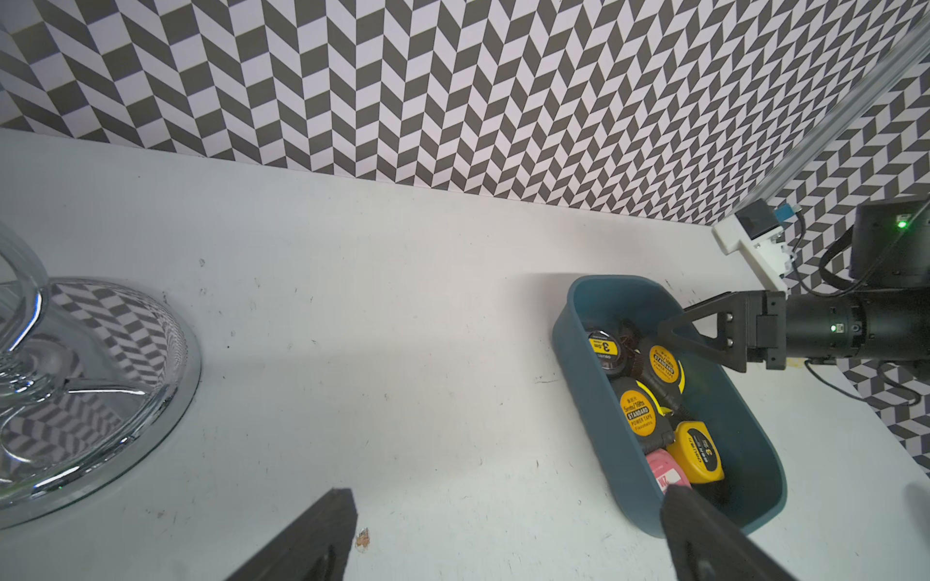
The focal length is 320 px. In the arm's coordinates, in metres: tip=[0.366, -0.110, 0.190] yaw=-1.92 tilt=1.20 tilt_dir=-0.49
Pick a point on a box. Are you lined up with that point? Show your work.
Box: at (579, 383)
Where the gripper would land, going straight down: (398, 550)
Gap right in the picture ≈ 0.152 m
Gap up in the picture ≈ 0.128 m
Picture right, in the arm's axes = (cos(yaw), sin(yaw)) = (cos(-1.92), sin(-1.92)) = (-0.342, -0.940)
Picture up, in the arm's axes = (-sin(yaw), cos(yaw)) = (0.940, -0.342)
Move = gap right × picture right + gap up × picture up = 0.152 × (-0.342, -0.940) + 0.128 × (0.940, -0.342) = (0.068, -0.187) m
Target = tip + move = (0.366, -0.110) + (0.068, -0.187) = (0.434, -0.297) m
Distance to move = √(0.068² + (-0.187)²) = 0.199 m
Lined up (within 0.02 m)? 0.199 ≥ 0.02, so no
